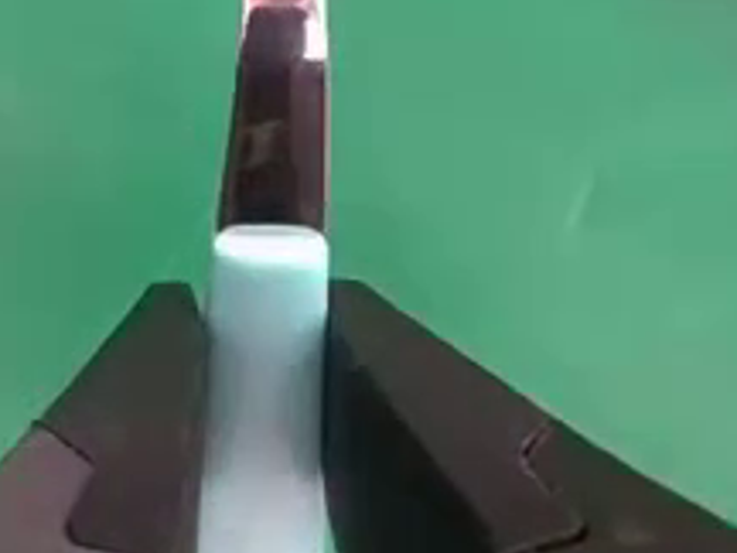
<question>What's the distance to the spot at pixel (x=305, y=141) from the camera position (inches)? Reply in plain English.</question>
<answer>Close to 3.7 inches.</answer>
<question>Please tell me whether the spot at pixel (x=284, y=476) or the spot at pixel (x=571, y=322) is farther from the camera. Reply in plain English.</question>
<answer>The spot at pixel (x=571, y=322) is deeper.</answer>
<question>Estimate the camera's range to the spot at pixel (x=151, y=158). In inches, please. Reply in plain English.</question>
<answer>Around 8.8 inches.</answer>
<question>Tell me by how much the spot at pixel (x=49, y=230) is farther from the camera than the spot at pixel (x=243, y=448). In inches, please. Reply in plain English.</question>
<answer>That's about 4.9 inches.</answer>
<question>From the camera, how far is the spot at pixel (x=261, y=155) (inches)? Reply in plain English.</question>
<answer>Roughly 3.7 inches.</answer>
